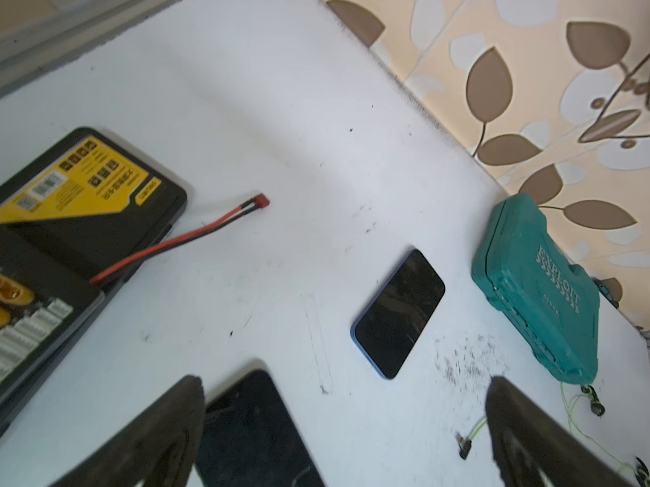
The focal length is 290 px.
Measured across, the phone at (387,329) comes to 7 centimetres.
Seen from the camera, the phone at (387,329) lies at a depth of 32 centimetres.
